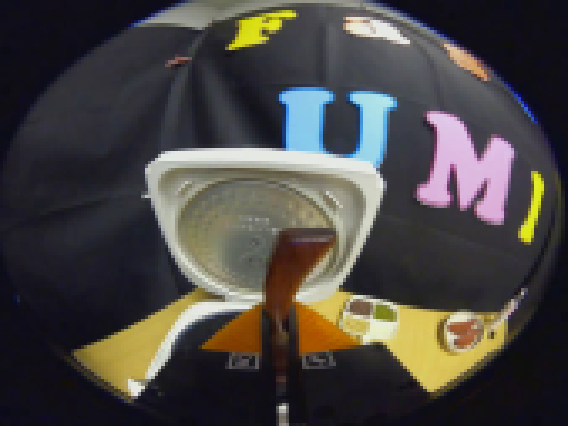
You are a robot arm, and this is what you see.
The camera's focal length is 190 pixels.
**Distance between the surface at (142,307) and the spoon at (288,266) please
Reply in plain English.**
roughly 117.4 centimetres

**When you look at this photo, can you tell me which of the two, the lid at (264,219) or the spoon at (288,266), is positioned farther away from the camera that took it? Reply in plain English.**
The farther one is the lid.

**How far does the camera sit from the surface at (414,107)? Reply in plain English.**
The depth is 34.9 centimetres.

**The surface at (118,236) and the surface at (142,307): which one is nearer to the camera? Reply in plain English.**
The surface at (118,236) sits closer.

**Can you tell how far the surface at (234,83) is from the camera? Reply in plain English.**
The depth is 43.5 centimetres.

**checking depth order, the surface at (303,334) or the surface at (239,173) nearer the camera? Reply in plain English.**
Going with the surface at (303,334).

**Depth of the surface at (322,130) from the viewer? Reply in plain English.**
Roughly 47.5 centimetres from the viewpoint.

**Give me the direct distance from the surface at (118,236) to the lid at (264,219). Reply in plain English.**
Roughly 83.6 centimetres.

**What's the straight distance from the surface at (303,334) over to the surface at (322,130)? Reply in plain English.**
They're about 52.6 centimetres apart.

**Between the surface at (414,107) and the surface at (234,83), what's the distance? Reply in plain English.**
Roughly 53.1 centimetres in a straight line.

